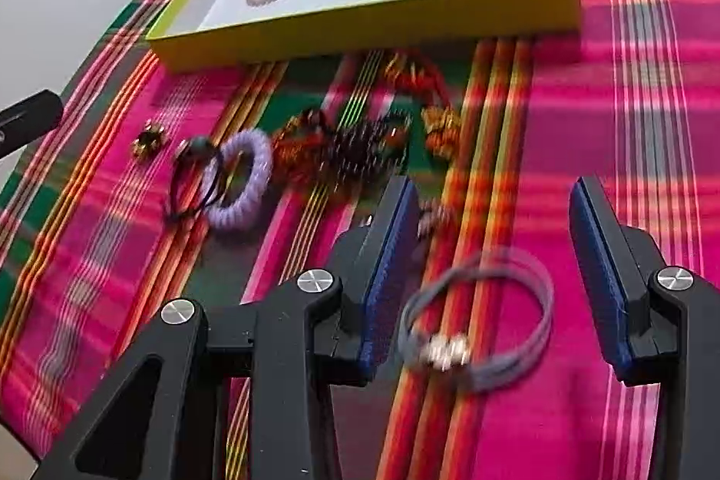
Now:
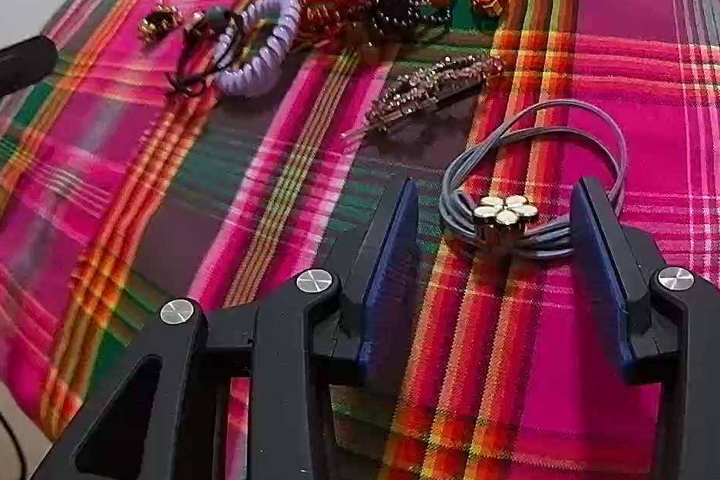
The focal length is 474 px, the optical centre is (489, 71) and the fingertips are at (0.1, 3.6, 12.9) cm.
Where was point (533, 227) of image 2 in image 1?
[475, 364]
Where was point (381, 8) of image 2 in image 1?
[342, 155]
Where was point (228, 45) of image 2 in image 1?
[213, 182]
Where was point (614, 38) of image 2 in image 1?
[555, 177]
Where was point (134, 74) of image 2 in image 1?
[132, 191]
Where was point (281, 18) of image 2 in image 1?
[256, 162]
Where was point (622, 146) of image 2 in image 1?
[551, 295]
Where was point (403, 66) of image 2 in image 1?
[366, 206]
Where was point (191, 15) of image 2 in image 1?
[177, 139]
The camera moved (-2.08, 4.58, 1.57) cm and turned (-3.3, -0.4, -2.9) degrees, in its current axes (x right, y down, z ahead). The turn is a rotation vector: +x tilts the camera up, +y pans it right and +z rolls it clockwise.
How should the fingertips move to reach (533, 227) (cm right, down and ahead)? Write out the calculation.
Same point in image 1: (475, 364)
Lens distortion: too large to triangulate
Depth by eye ≈ 12.6 cm
Right of the camera ≈ 1.2 cm
Down from the camera ≈ 4.3 cm
From the fingertips = (right, down, depth) − fingertips = (1.2, 4.3, 12.6) − (0.1, 3.6, 12.9) = (1.1, 0.7, -0.3) cm
Between the fingers? yes
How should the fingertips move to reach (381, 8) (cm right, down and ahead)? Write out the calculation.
Same point in image 1: (342, 155)
Lens distortion: small
Corrected for the turn = (342, 155) rotated by (3.3, 0.4, 2.9) degrees = (343, 120)
Parallax in y = 120 − 8 = 112 px
Pixels from centre = 120 − 71 = 49 px
Depth = (focal length × move down − pixels from centre × move ahead) / parallax = (474 × 4.58 − 49 × 1.57) / 112 = (2170.92 − 76.93) / 112 = 2093.99 / 112 = 18.7 cm
Right of the camera ≈ -4.4 cm
Down from the camera ≈ -2.6 cm
From the fingertips = (right, down, depth) − fingertips = (-4.4, -2.6, 18.7) − (0.1, 3.6, 12.9) = (-4.5, -6.2, 5.8) cm
Between the fingers? no
